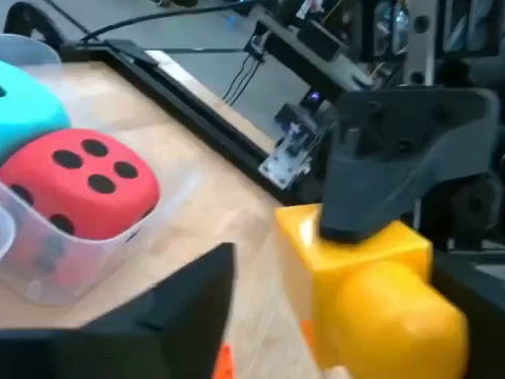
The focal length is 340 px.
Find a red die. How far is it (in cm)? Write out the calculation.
Pixel: (77, 174)
Opposite edges: (36, 140), (134, 222)
Size in pixels = √((134 - 36)² + (222 - 140)²) = 128 px
Real size ≈ 7.6 cm
Distance from the camera = focal length · real size / size in pixels = 340 · 7.6 / 128 = 20.2 cm
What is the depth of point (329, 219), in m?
0.086
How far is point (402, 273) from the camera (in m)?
0.076
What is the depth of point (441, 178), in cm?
11.7
